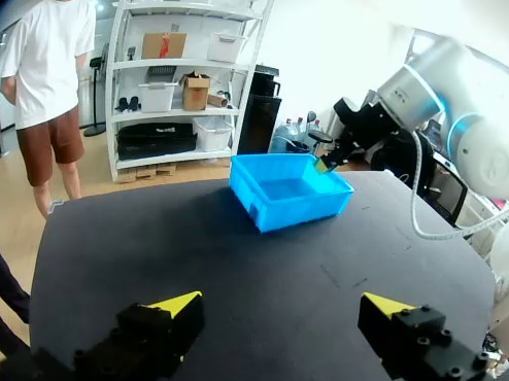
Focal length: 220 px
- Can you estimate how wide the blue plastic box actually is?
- 24.8cm
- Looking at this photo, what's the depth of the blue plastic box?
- 50.3cm
